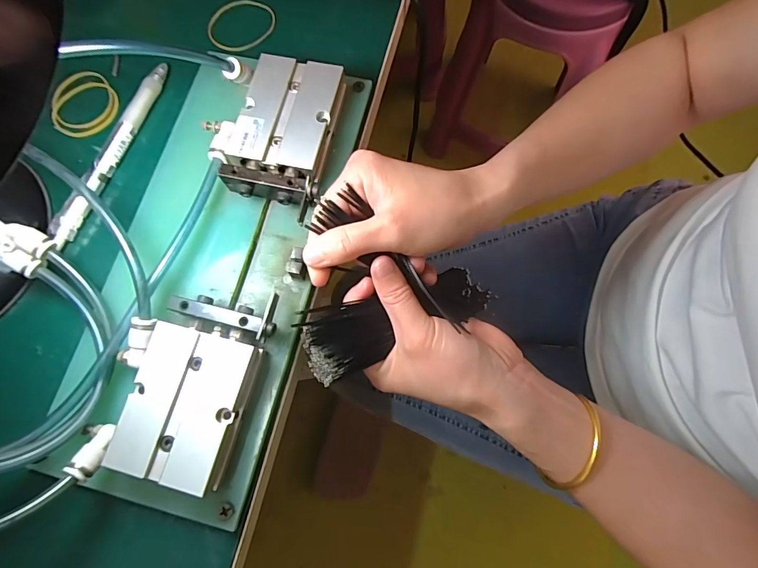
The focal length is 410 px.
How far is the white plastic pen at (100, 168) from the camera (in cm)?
26.9
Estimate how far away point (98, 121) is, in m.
0.28
